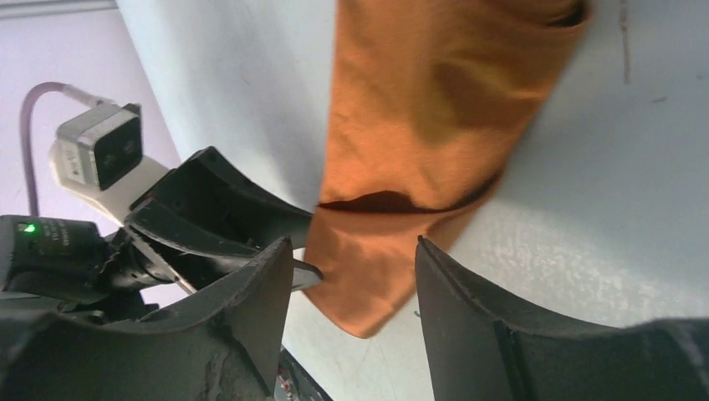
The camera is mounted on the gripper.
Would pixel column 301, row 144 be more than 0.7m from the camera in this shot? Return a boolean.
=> False
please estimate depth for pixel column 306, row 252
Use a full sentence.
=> The estimated depth of pixel column 306, row 252 from the camera is 0.260m.
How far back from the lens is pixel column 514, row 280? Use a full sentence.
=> The estimated depth of pixel column 514, row 280 from the camera is 0.153m.
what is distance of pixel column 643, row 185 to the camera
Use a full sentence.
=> The camera sees pixel column 643, row 185 at a depth of 0.101m.
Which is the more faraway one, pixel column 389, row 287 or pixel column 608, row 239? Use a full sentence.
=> From the camera's viewpoint, the farther of pixel column 389, row 287 and pixel column 608, row 239 is pixel column 389, row 287.
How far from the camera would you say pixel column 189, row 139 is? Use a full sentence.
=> Along the camera's viewing axis, pixel column 189, row 139 is 0.627m out.
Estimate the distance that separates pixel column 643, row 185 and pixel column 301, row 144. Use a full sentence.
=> The real-world distance between pixel column 643, row 185 and pixel column 301, row 144 is approximately 0.213m.
